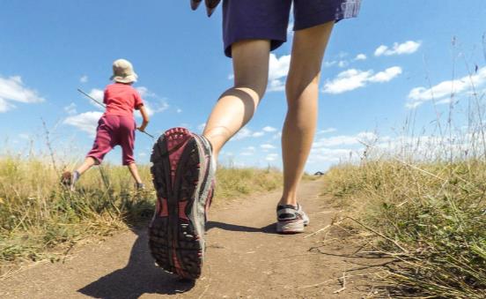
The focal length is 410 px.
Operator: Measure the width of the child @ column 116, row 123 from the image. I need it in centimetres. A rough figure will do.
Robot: 37 centimetres
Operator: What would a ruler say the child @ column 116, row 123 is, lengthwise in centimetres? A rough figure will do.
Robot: 109 centimetres
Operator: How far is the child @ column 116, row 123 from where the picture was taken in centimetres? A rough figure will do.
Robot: 317 centimetres
